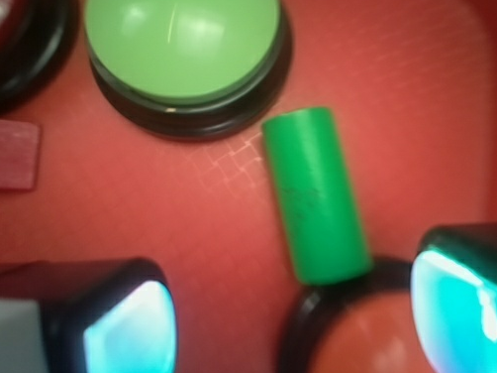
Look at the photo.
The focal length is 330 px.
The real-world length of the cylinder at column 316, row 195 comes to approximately 62 mm.
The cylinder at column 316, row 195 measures 27 mm across.
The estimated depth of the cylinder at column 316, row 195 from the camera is 115 mm.
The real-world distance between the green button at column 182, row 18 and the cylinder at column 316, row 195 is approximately 78 mm.
